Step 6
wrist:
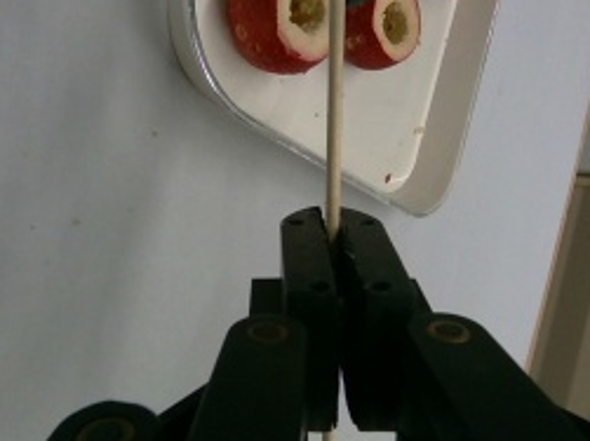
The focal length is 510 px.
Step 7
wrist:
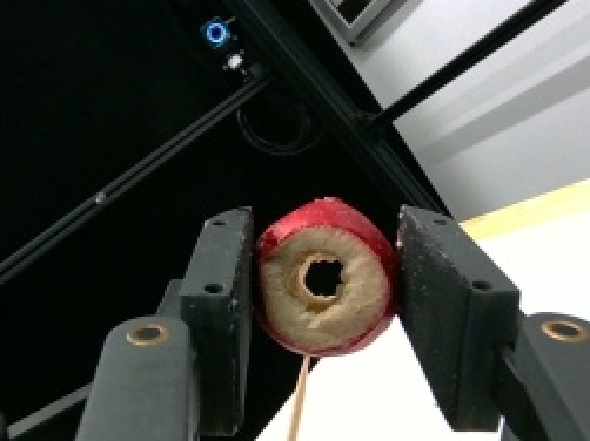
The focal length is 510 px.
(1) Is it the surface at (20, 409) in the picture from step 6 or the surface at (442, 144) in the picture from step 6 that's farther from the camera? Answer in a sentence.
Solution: The surface at (442, 144) in the picture from step 6 is the farther one.
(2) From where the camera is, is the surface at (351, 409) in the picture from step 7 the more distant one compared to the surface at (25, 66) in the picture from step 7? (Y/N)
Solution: N
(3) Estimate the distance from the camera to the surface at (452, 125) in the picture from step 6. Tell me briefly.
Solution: Somewhere near 22.5cm.
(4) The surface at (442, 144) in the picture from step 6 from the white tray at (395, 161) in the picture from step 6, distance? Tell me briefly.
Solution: Around 2.6cm, point to point.
